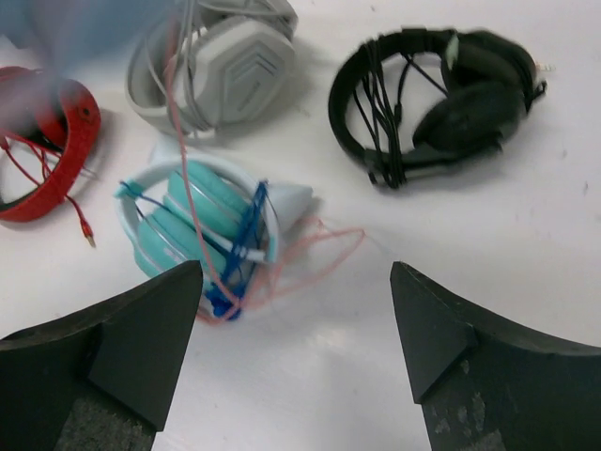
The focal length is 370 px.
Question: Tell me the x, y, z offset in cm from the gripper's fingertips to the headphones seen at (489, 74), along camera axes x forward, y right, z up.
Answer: (15.8, 15.8, 14.4)

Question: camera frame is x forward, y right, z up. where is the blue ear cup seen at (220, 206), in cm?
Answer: (31.2, -7.5, 1.4)

